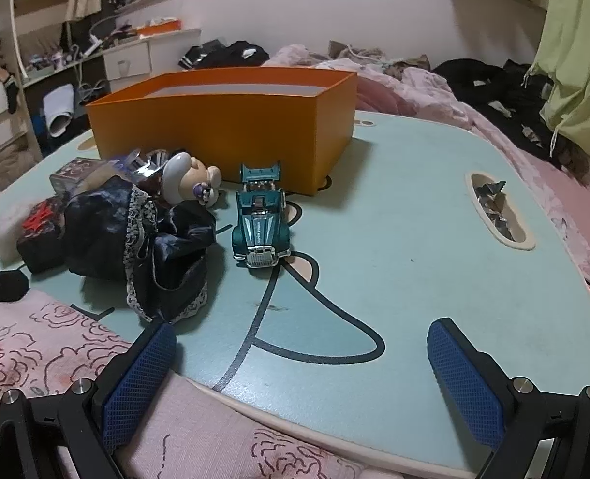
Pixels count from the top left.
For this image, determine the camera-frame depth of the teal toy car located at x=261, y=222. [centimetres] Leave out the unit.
14.2
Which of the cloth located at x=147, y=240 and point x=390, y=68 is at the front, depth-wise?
cloth located at x=147, y=240
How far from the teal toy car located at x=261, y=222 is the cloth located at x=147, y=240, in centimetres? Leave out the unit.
5.4
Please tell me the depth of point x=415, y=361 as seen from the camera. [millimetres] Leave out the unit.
103
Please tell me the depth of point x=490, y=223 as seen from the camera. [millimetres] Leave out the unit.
169
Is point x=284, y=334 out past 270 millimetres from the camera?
Nope
